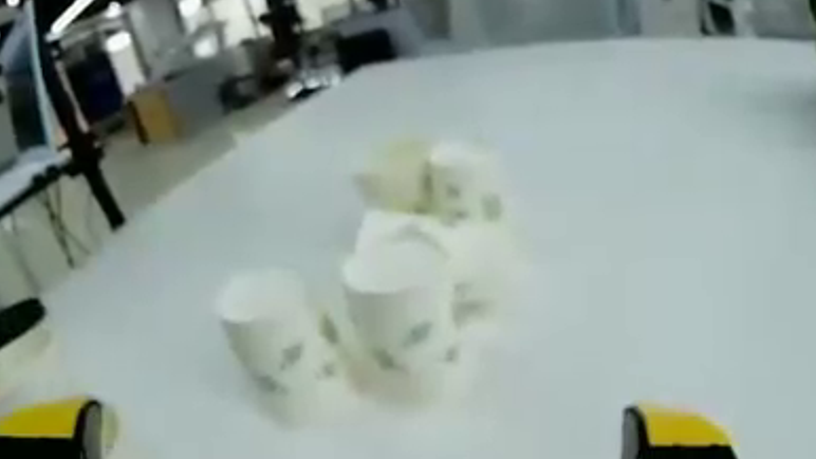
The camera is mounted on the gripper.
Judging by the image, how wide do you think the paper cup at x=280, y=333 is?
52 mm.

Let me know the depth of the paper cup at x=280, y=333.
220 mm.

